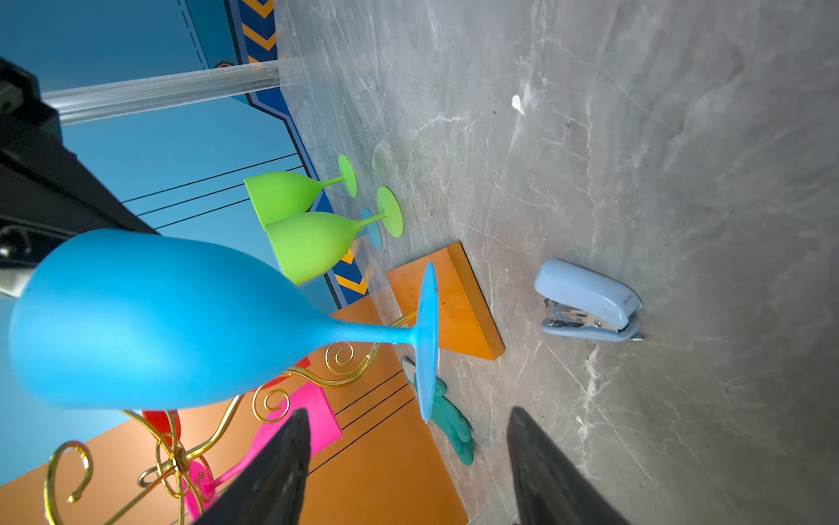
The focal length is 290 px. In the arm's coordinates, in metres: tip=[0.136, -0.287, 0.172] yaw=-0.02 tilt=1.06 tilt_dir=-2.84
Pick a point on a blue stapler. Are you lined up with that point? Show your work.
Blue stapler: pixel (601, 318)
Where the gripper would land if lowered straight down: (663, 249)
Error right in the image ≈ -0.001 m
Error up in the image ≈ -0.041 m
Image right, in the arm's axes = (cos(yaw), sin(yaw)) = (cos(-0.02), sin(-0.02)) = (1.000, -0.020)
Image up, in the arm's axes = (-sin(yaw), cos(yaw)) = (0.020, 1.000)
Move = error right * image right + error up * image up = -0.001 * (1.000, -0.020) + (-0.041) * (0.020, 1.000) = (-0.002, -0.041) m
New position = tip + move = (0.136, -0.287) + (-0.002, -0.041) = (0.134, -0.328) m
Length of the move = sqrt((-0.002)^2 + (-0.041)^2) = 0.041 m
Lined up (within 0.02 m)? 0.041 >= 0.02, so no
